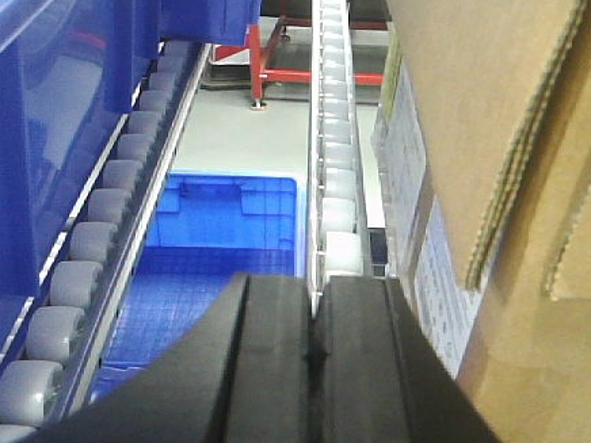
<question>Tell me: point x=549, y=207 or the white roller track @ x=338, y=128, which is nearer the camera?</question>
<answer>point x=549, y=207</answer>
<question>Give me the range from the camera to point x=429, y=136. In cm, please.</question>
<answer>24.5 centimetres</answer>
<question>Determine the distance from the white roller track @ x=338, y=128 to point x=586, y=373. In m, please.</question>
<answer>0.350 metres</answer>
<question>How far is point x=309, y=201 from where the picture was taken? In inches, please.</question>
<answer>17.9 inches</answer>
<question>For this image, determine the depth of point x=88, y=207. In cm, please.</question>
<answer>43.4 centimetres</answer>
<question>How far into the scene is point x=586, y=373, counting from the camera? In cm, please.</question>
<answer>19.3 centimetres</answer>
